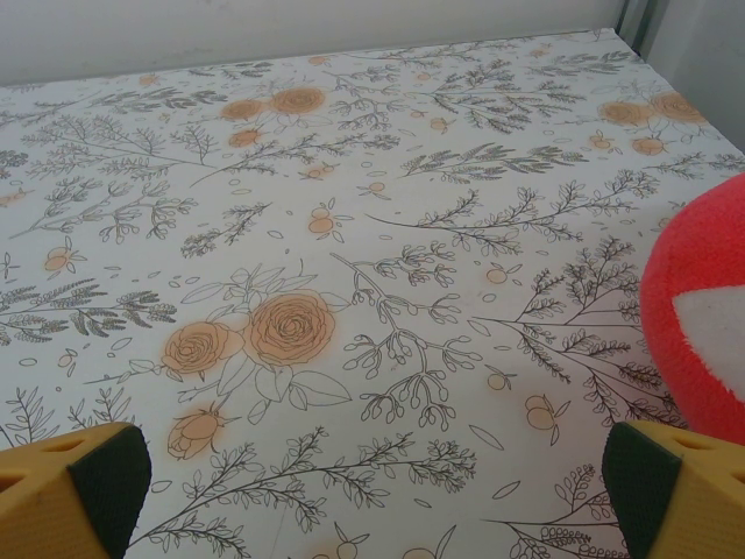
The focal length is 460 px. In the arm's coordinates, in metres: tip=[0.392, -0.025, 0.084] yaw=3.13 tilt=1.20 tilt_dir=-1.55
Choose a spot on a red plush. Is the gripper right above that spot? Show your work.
Red plush: at (694, 274)
Going straight down, the gripper lands at: (391, 536)
Error right in the picture ≈ 0.083 m
Error up in the picture ≈ 0.044 m
Picture right, in the arm's axes = (cos(yaw), sin(yaw)) = (cos(3.13), sin(3.13)) = (-1.000, 0.012)
Picture up, in the arm's axes = (-sin(yaw), cos(yaw)) = (-0.012, -1.000)
Move = error right × picture right + error up × picture up = 0.083 × (-1.000, 0.012) + 0.044 × (-0.012, -1.000) = (-0.084, -0.043) m
Goal = tip + move = (0.392, -0.025) + (-0.084, -0.043) = (0.308, -0.068) m
Distance to move = √((-0.084)² + (-0.043)²) = 0.094 m
Lined up (within 0.02 m)? 0.094 ≥ 0.02, so no
